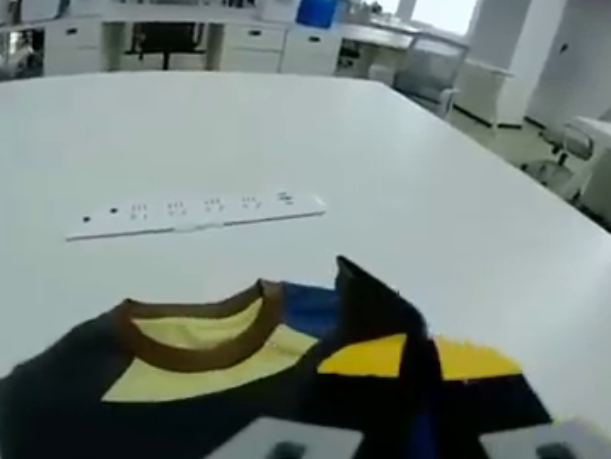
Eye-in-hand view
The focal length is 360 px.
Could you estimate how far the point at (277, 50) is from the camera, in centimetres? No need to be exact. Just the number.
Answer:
207
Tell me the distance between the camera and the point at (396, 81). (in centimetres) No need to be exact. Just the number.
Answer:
242
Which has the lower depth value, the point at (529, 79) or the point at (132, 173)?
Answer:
point at (132, 173)
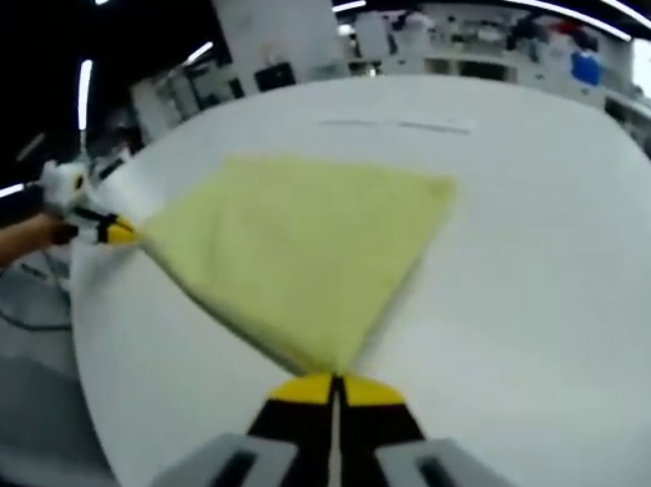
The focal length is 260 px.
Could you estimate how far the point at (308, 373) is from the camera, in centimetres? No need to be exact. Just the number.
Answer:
13
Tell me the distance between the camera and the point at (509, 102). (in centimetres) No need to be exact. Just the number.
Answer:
43
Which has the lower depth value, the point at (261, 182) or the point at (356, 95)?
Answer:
point at (261, 182)
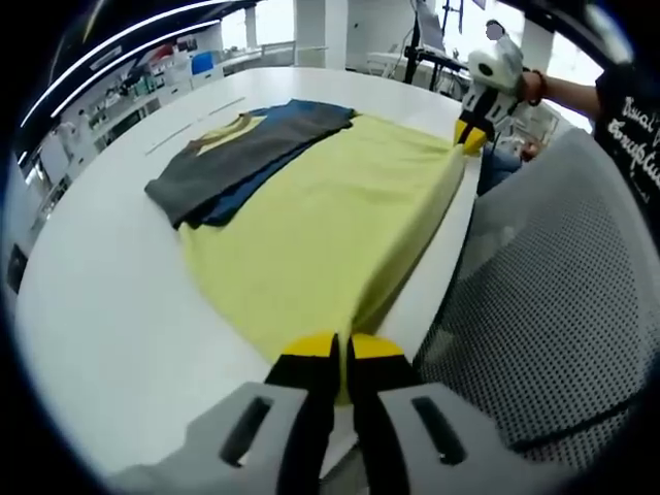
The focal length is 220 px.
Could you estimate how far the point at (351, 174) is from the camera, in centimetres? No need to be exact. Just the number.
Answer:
23
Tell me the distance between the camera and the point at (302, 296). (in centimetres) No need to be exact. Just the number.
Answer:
15
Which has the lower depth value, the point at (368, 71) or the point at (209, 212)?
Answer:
point at (209, 212)
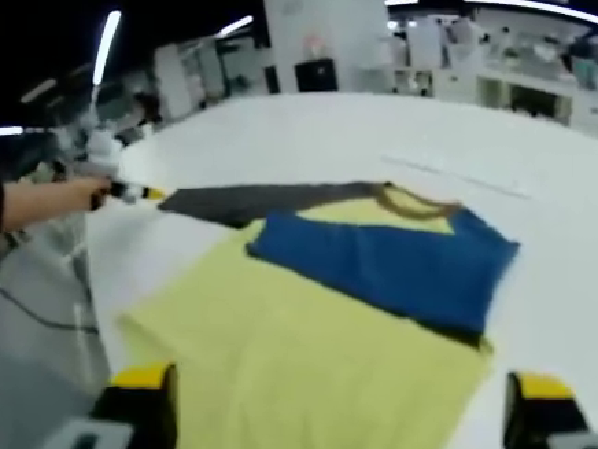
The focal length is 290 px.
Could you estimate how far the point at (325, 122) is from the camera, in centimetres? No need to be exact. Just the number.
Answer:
84
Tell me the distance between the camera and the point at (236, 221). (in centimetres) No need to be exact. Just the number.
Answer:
45
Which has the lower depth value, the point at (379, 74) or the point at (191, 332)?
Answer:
point at (191, 332)
